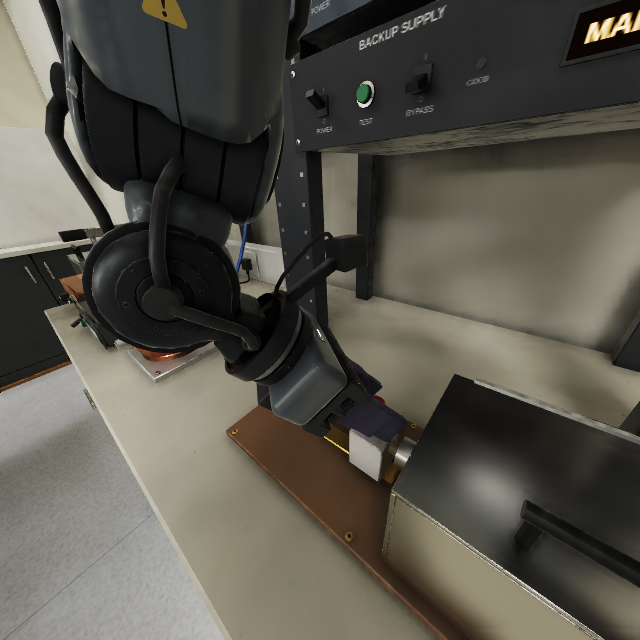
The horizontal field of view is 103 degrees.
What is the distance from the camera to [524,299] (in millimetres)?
534

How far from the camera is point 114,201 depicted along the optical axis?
1.955 meters

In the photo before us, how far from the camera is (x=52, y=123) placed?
110 millimetres

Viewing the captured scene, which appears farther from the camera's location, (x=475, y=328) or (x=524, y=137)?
(x=475, y=328)

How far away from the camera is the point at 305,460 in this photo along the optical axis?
0.313 metres

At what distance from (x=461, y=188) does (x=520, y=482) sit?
1.785 feet

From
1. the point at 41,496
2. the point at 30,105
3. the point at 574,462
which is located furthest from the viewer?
the point at 30,105

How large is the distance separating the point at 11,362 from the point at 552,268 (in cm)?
301.4

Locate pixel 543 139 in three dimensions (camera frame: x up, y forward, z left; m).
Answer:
(0.304, 0.427, -0.376)

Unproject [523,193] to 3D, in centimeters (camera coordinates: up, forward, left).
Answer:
(23.4, 46.9, -37.6)

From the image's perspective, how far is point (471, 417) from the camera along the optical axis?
0.221 m

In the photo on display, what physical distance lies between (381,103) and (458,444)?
363 mm

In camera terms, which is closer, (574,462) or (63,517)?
(574,462)

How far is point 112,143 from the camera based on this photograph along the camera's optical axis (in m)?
0.101

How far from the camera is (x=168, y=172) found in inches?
4.19

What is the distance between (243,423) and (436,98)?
454 millimetres

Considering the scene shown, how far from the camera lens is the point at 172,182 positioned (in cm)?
10.8

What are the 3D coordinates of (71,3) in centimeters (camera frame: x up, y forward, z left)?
(9.2, 7.4, 7.2)

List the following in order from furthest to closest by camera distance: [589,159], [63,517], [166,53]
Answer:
[63,517], [589,159], [166,53]

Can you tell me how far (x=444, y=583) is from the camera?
17.8 centimetres

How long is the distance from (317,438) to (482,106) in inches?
15.98

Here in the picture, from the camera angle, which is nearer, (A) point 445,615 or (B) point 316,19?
(A) point 445,615

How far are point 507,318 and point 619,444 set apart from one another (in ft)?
1.420
